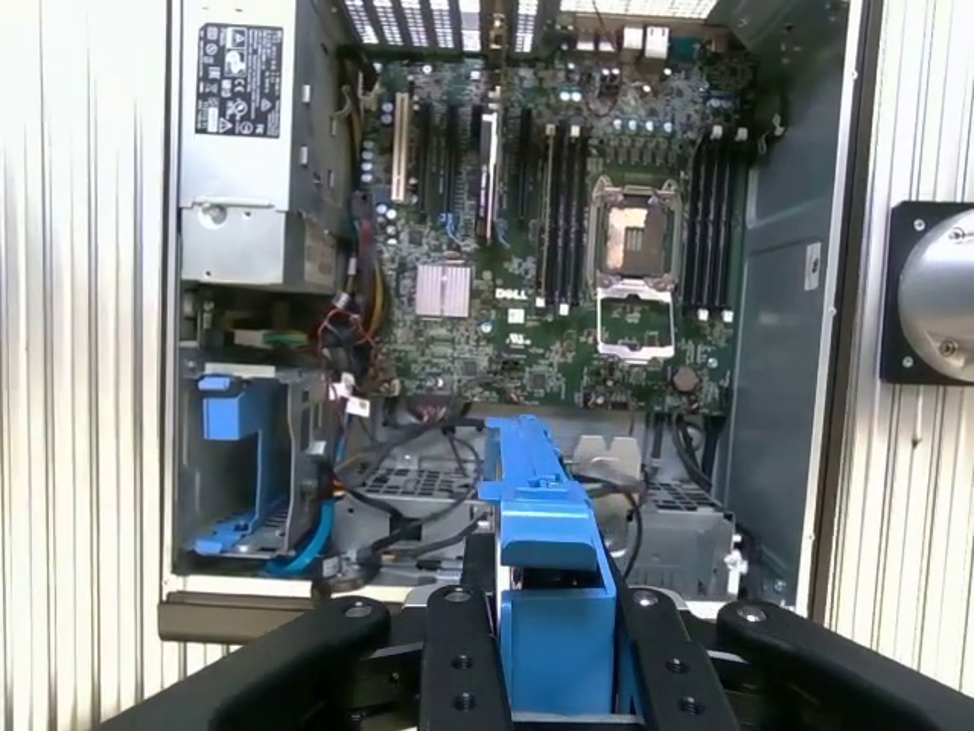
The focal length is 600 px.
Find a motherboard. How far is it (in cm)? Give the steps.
Location: (559, 213)
Edge pixels: (544, 403), (558, 58)
Apparent size = √((558 − 544)² + (403 − 58)²) = 345 px
True size ≈ 28.5 cm
Distance = focal length × true size ÷ apparent size = 600 × 28.5 ÷ 345 = 49.6 cm
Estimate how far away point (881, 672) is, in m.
0.084
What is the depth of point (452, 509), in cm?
43.2
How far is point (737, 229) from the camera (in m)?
0.497
